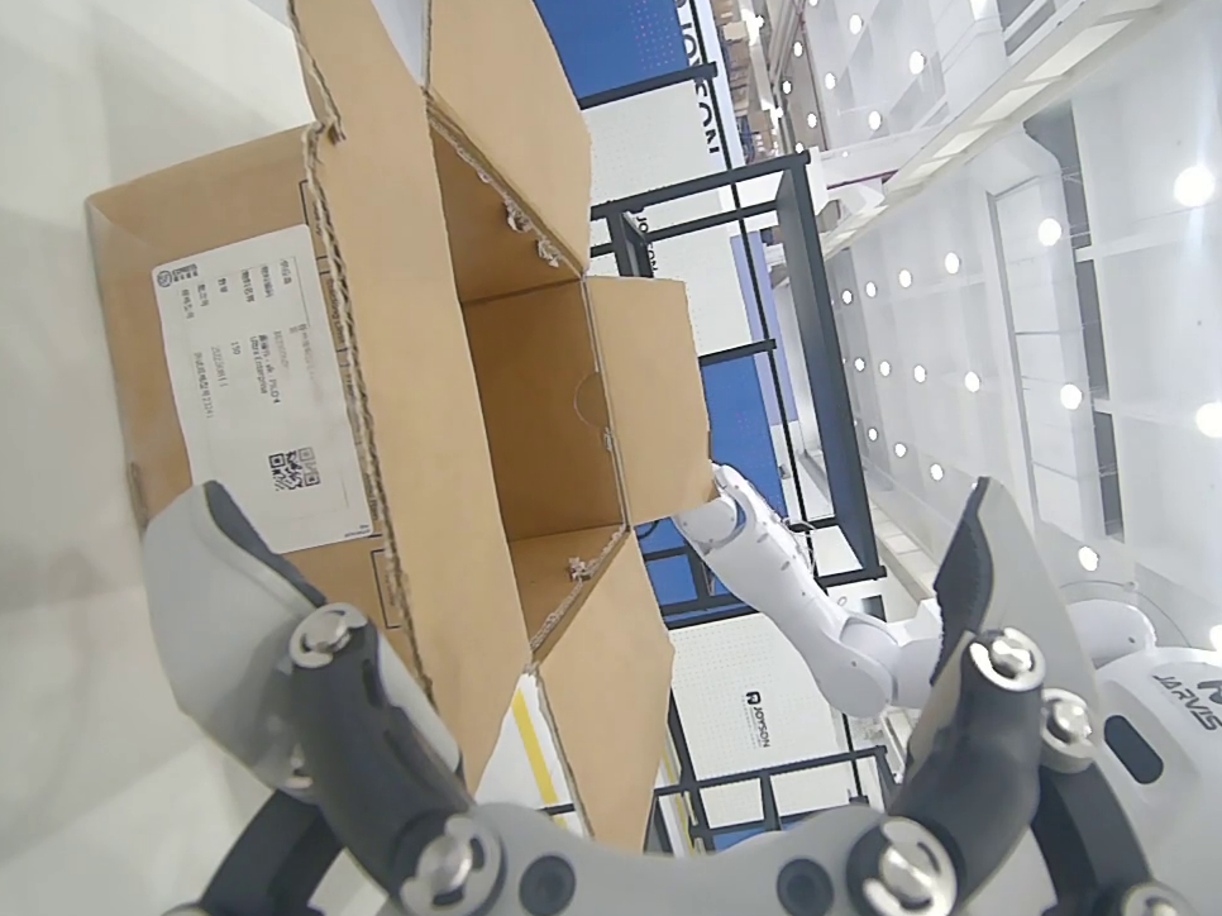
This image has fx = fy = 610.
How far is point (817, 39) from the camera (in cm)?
621.4
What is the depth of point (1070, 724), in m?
0.078
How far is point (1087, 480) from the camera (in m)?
5.071
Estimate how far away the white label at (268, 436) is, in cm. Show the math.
Physical size ≈ 12.8 cm
Edges: (226, 245), (293, 550)
Size in the image = √((293 − 226)² + (550 − 245)²) = 312 px
Depth = focal length × physical size ÷ size in the image = 610 × 12.8 ÷ 312 = 25.0 cm
